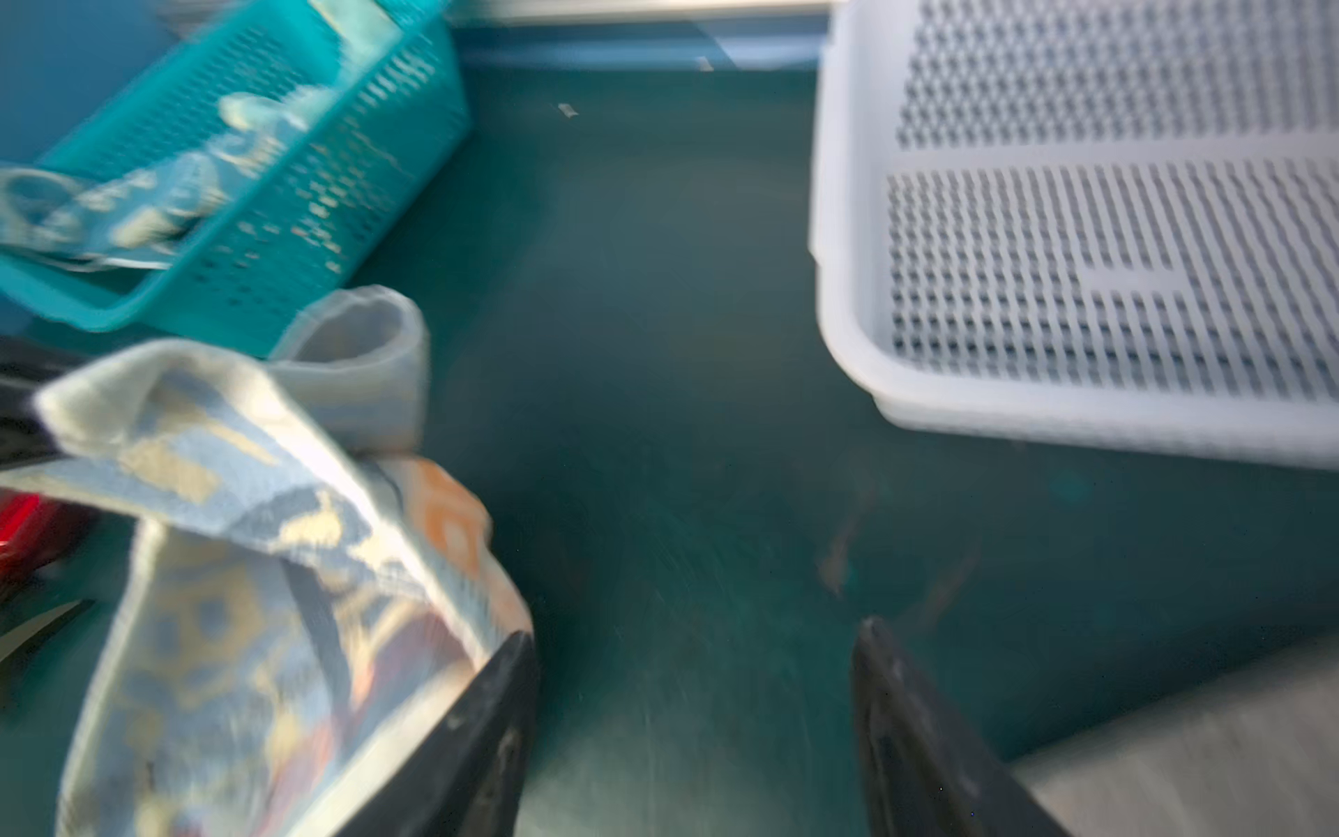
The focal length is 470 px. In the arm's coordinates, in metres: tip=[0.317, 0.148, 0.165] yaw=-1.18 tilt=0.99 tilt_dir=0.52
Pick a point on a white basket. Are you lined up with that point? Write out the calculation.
White basket: pixel (1076, 222)
Spot straight below the gripper: (727, 658)
Error right in the image ≈ 0.226 m
Error up in the image ≈ 0.215 m
Image right, in the arm's axes = (cos(yaw), sin(yaw)) = (cos(-1.18), sin(-1.18)) = (0.381, -0.925)
Image up, in the arm's axes = (-sin(yaw), cos(yaw)) = (0.925, 0.381)
Move = error right * image right + error up * image up = 0.226 * (0.381, -0.925) + 0.215 * (0.925, 0.381) = (0.285, -0.127) m
New position = tip + move = (0.317, 0.148) + (0.285, -0.127) = (0.602, 0.021) m
Length of the move = sqrt(0.285^2 + (-0.127)^2) = 0.312 m
Lined up (within 0.02 m)? 0.312 >= 0.02, so no
